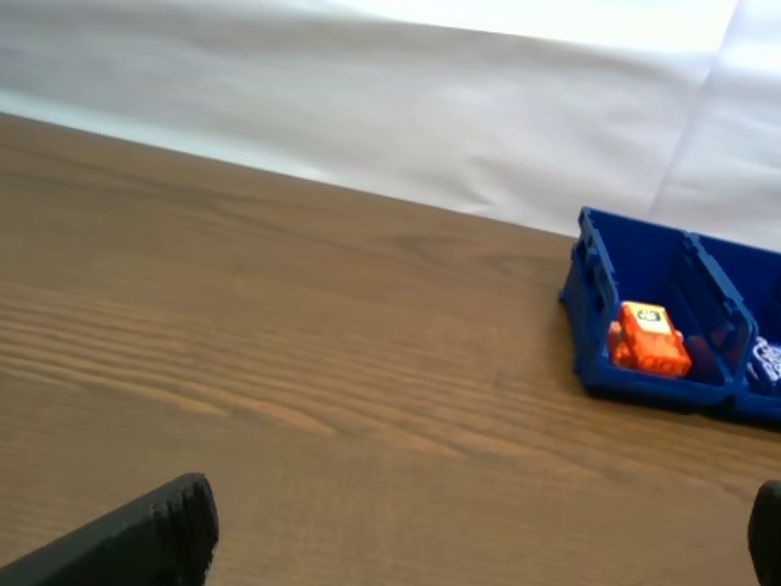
How far do the arm's fingertips sit from the orange candy at pixel (645, 339)?
Answer:
32 cm.
